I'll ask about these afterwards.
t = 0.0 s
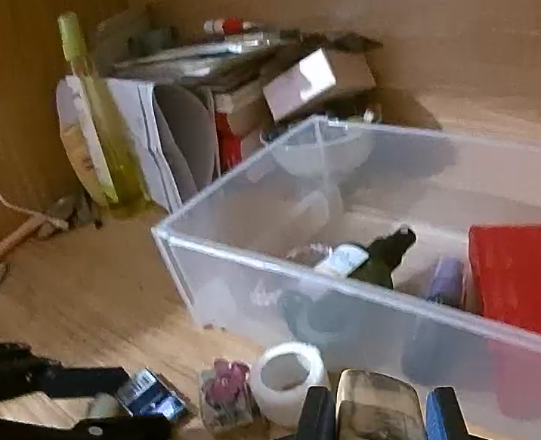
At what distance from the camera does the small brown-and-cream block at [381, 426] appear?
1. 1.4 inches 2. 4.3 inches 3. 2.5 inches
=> 2.
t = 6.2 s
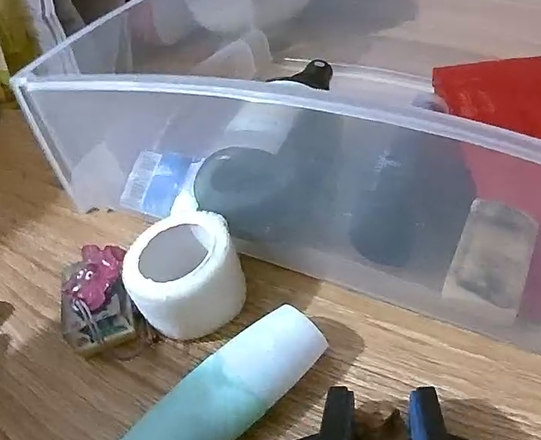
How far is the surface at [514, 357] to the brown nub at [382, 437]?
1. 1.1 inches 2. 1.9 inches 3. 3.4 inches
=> 2.
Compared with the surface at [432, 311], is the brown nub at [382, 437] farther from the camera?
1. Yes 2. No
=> 2.
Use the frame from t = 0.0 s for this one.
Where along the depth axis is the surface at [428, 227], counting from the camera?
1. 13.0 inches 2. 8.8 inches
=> 1.
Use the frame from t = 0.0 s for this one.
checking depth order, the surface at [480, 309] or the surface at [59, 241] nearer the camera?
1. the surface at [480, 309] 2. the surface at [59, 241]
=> 1.
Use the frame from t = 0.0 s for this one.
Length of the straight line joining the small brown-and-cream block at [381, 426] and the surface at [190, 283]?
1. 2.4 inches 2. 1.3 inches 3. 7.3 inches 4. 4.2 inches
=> 3.
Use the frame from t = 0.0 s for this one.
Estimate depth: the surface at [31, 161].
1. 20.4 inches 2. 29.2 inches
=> 1.
